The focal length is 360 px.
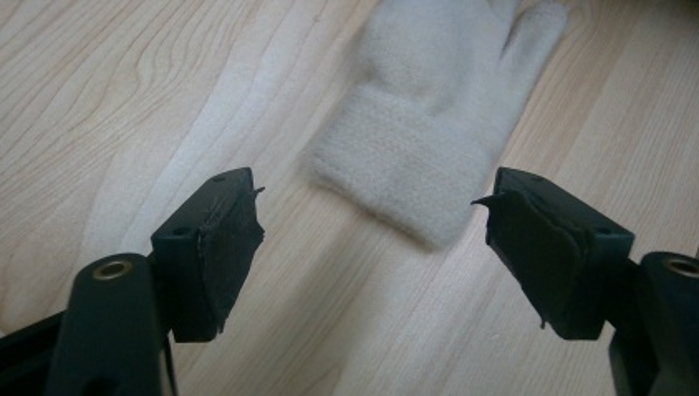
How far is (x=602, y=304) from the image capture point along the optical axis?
7.4cm

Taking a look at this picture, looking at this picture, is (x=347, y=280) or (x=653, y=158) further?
(x=653, y=158)

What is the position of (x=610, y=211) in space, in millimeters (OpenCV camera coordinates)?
(136, 7, 186)

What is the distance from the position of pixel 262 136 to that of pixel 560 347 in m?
0.17

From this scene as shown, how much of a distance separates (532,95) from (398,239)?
0.11 meters

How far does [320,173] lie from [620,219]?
0.16m

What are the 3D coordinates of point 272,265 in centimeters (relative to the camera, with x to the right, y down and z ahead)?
(-3.3, 2.9, 15.6)

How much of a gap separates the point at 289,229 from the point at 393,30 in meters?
0.11

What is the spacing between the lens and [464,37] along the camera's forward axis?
0.20 m

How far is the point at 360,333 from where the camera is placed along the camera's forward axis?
153mm

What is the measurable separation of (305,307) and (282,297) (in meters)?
0.01

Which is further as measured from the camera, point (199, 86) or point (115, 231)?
point (199, 86)

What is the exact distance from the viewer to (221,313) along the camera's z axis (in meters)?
0.08

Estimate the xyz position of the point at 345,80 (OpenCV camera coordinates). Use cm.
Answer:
(-0.2, -6.1, 18.6)

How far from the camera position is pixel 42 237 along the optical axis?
0.15 metres

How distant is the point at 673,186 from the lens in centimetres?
19.6

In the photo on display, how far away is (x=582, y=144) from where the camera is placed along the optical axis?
0.20 metres

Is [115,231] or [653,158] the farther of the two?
[653,158]

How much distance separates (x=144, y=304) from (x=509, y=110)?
19.1 cm

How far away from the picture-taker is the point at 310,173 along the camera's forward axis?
0.17 m

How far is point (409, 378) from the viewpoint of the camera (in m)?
0.15
